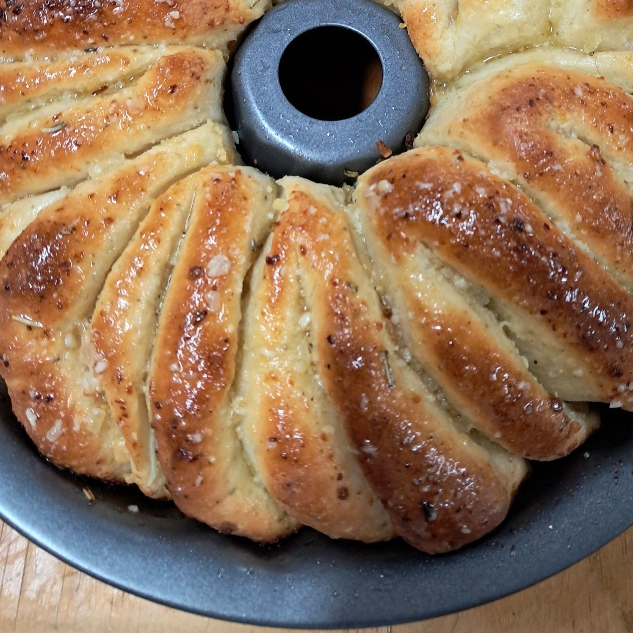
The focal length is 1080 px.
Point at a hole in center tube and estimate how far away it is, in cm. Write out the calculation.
Pixel: (330, 73)
Edge pixels: (278, 71), (382, 74)
Span in the image = √((382 − 278)² + (74 − 71)²) = 104 px
Physical span ≈ 3.3 cm
Depth = focal length × physical span ÷ span in the image = 1080 × 3.3 ÷ 104 = 34.3 cm
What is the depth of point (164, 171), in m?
0.280
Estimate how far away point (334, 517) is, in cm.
27.3
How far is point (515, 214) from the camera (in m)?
0.266
